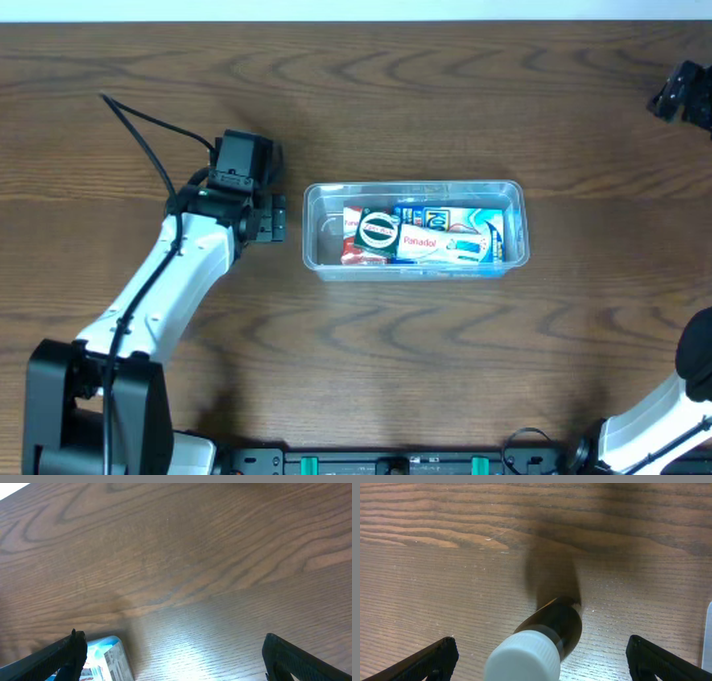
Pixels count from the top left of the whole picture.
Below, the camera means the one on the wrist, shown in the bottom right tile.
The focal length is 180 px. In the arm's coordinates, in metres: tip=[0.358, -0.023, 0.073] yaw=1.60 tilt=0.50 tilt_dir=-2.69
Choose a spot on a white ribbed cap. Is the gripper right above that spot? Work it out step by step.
White ribbed cap: pixel (524, 659)
Where the gripper would land: (535, 645)
Gap right in the picture ≈ -0.002 m
Gap up in the picture ≈ -0.002 m
Picture right, in the arm's axes = (cos(yaw), sin(yaw)) = (cos(1.60), sin(1.60)) = (-0.029, 1.000)
Picture up, in the arm's axes = (-sin(yaw), cos(yaw)) = (-1.000, -0.029)
Move = gap right · picture right + gap up · picture up = -0.002 · (-0.029, 1.000) + (-0.002) · (-1.000, -0.029) = (0.002, -0.002) m
New position = tip + move = (0.358, -0.023) + (0.002, -0.002) = (0.360, -0.025) m
Length of the move = √(0.002² + (-0.002)²) = 0.003 m
Lined up (within 0.02 m)? 0.003 < 0.02, so yes
